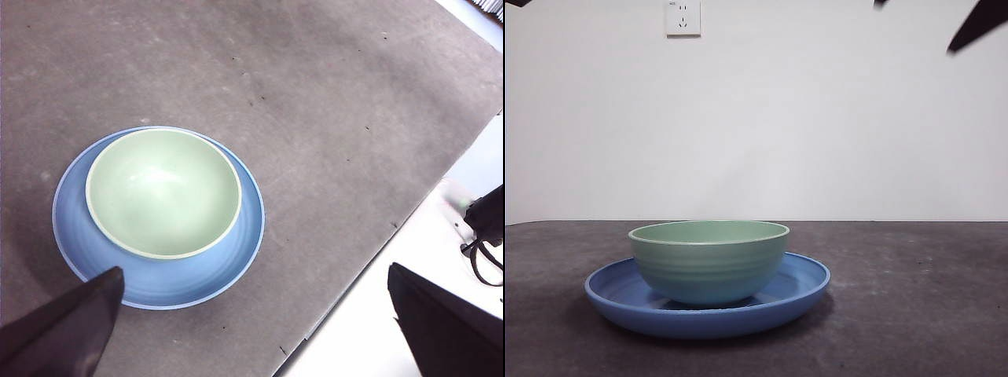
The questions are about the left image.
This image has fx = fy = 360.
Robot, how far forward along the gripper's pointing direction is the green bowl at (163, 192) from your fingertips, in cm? 25.1
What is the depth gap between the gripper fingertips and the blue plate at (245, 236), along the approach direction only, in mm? 228
